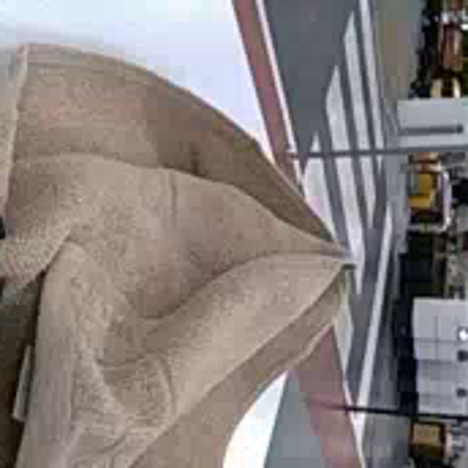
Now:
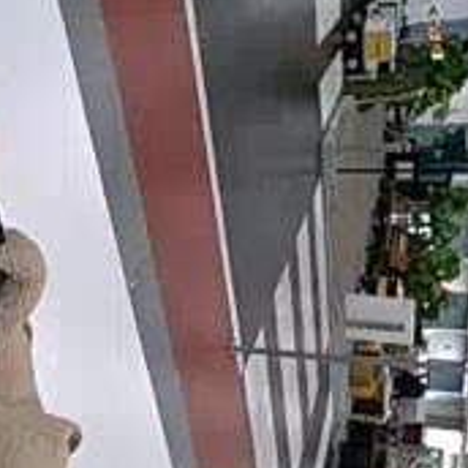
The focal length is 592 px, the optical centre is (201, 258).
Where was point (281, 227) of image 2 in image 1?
[326, 26]
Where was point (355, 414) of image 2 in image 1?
[413, 225]
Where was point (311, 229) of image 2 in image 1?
[358, 30]
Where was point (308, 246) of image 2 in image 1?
[356, 49]
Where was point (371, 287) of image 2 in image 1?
[424, 91]
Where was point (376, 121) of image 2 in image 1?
out of view
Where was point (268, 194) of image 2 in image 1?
out of view
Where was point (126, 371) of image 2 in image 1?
[215, 6]
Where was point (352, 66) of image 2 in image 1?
out of view
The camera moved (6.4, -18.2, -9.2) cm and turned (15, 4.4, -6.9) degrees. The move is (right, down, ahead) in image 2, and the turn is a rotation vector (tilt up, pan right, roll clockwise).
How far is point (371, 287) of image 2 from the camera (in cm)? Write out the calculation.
In image 1: (424, 91)
Lens distortion: small
With the camera's turn undone = (424, 91) rotated by (-15, -4.4, 6.9) degrees = (375, 276)
Parallax in y = 276 − 287 = -11 px
Pixels from centre = 276 − 258 = 18 px
Depth = (focal length × move down − pixels from centre × move ahead) / parallax = (592 × (-18.2) − 18 × (-9.2)) / (-11) = (-10774.4 − (-165.6)) / (-11) = -10608.8 / (-11) = 964.4 cm
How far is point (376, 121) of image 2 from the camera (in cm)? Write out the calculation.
In image 1: out of view, so can't triangulate
Depth by eye ≈ 949.6 cm
